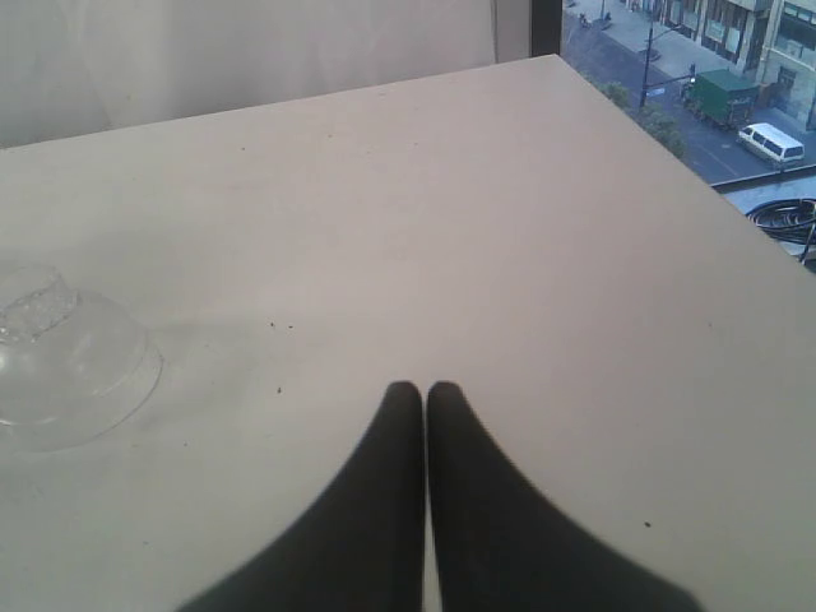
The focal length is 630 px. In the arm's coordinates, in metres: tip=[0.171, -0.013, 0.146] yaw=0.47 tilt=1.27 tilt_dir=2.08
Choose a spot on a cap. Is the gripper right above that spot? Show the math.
Cap: at (36, 311)
Going straight down, the gripper lands: below the picture
Offset right in the picture ≈ -0.210 m
Offset up in the picture ≈ 0.186 m
Picture right, in the arm's axes = (cos(yaw), sin(yaw)) = (cos(0.47), sin(0.47)) = (0.892, 0.453)
Picture up, in the arm's axes = (-sin(yaw), cos(yaw)) = (-0.453, 0.892)
Move = offset right × picture right + offset up × picture up = -0.210 × (0.892, 0.453) + 0.186 × (-0.453, 0.892) = (-0.272, 0.071) m
New position = tip + move = (0.171, -0.013) + (-0.272, 0.071) = (-0.101, 0.058) m
Distance to move = √((-0.272)² + 0.071²) = 0.281 m
Lined up (within 0.02 m)? 0.281 ≥ 0.02, so no
